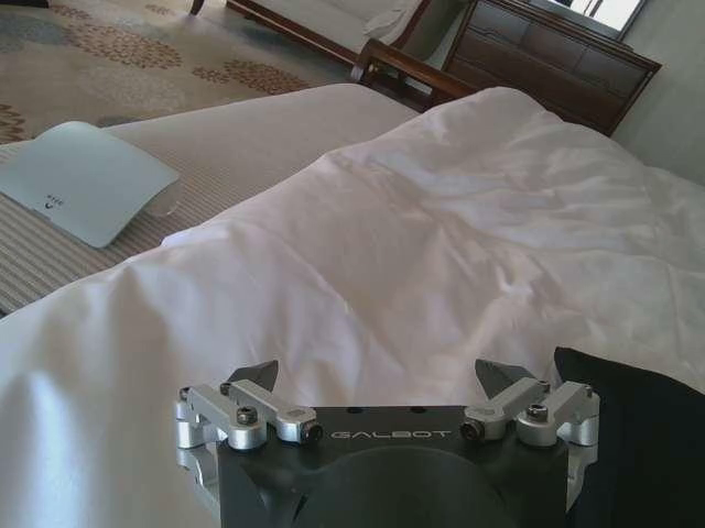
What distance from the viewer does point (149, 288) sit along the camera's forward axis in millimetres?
260

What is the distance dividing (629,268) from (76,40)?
2509 millimetres

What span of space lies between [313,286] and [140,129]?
65.6cm

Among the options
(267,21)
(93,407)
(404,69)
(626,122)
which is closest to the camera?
(93,407)

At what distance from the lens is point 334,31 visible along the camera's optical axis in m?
2.757

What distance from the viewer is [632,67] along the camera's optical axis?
237.6cm

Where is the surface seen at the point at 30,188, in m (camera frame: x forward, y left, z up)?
(0.549, 0.411, 0.103)

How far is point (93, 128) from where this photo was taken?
2.000ft

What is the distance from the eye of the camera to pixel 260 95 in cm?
233.3

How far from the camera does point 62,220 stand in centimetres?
53.6

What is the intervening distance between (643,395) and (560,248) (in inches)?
10.65

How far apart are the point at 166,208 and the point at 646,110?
10.484ft

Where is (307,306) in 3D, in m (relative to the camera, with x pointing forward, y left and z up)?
(0.308, 0.033, -0.026)

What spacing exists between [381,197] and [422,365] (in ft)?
0.719

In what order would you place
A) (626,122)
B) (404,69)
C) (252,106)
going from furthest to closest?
(626,122), (404,69), (252,106)

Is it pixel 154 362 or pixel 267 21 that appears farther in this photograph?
pixel 267 21

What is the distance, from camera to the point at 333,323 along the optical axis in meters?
0.314

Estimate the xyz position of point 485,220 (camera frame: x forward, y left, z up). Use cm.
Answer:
(60.4, -18.2, 6.8)

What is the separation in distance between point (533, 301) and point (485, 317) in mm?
70

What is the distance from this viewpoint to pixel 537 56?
2.540 metres

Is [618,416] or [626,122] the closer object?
[618,416]

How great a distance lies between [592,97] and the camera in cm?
250.5

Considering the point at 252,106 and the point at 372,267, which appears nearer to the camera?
the point at 372,267
